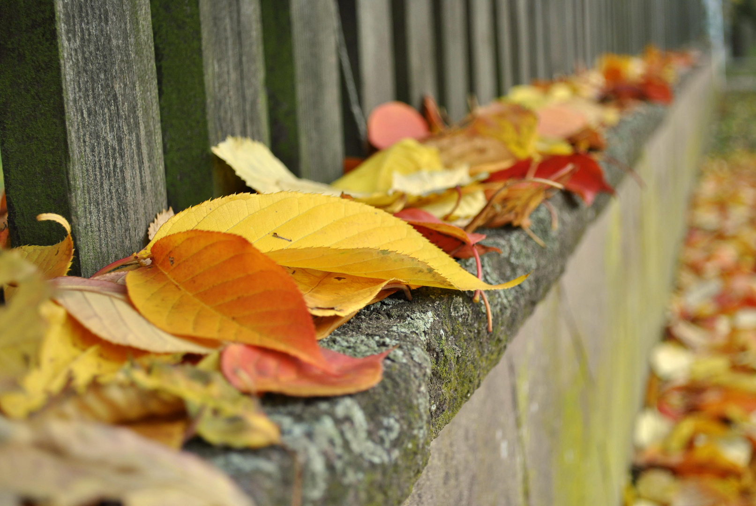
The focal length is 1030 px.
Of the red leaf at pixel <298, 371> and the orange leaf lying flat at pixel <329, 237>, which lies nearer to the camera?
The red leaf.

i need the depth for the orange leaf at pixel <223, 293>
27.6 centimetres.

